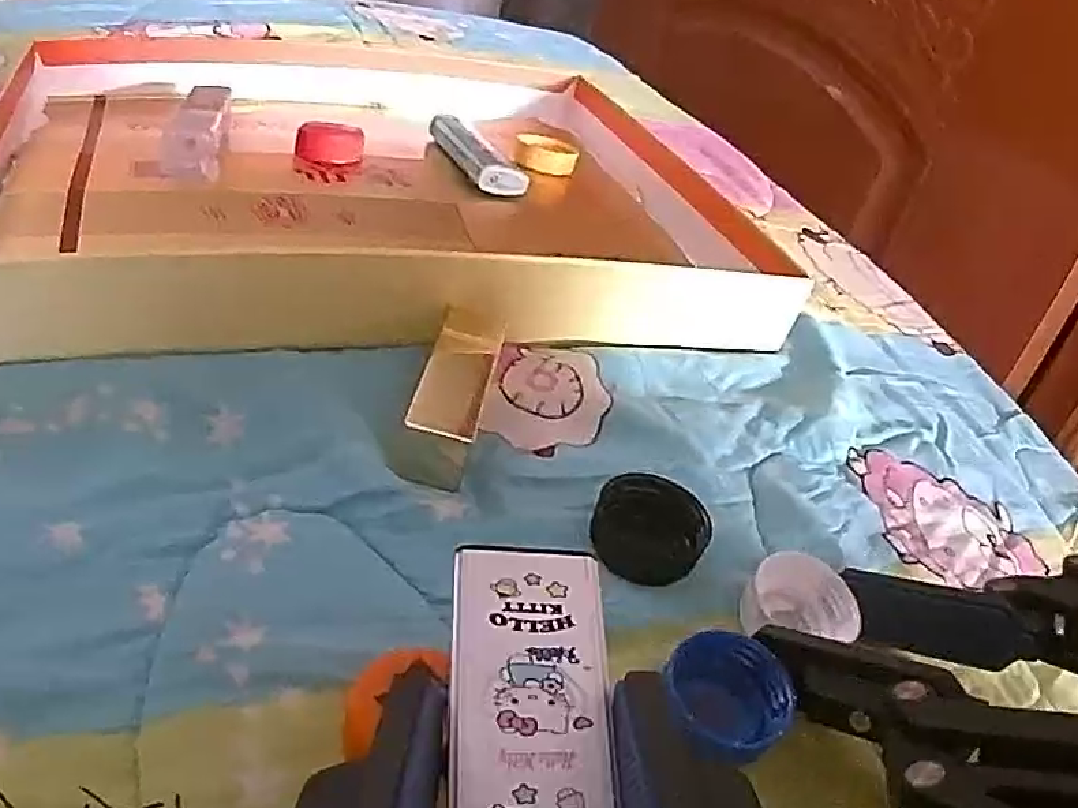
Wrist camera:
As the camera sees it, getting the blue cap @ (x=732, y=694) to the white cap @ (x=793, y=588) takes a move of 21 mm to the right, 20 mm up and 24 mm forward.
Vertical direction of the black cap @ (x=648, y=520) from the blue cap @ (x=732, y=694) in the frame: up
